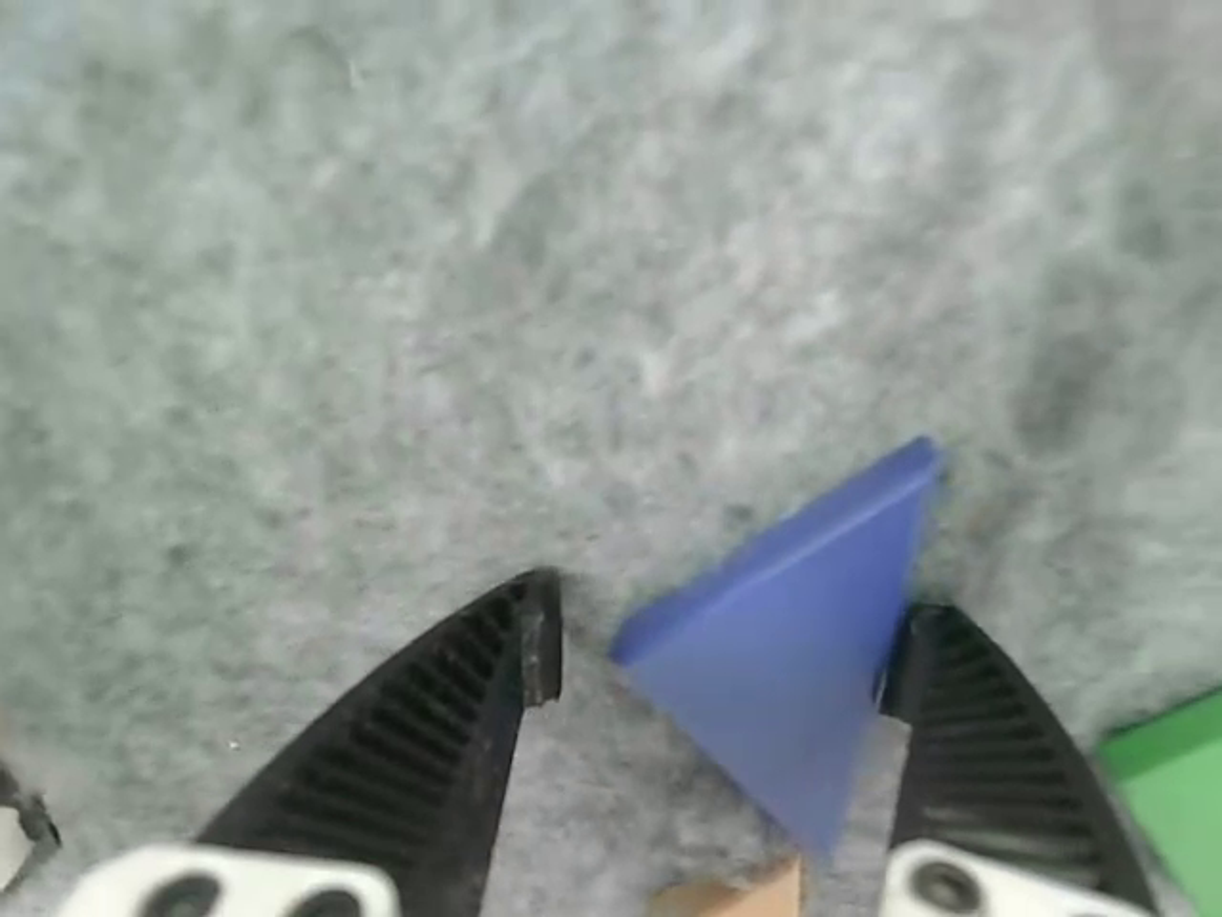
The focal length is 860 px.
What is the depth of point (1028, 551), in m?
0.12
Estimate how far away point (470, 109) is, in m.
0.10
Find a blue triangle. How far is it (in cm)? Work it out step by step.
Pixel: (760, 658)
Opposite edges: (680, 592), (889, 652)
Size in the image = sqrt((889 - 680)^2 + (652 - 592)^2) = 217 px
True size: about 3.0 cm
Distance from the camera = focal length * true size / size in the image = 860 * 3.0 / 217 = 11.9 cm
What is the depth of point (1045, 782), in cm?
8.8
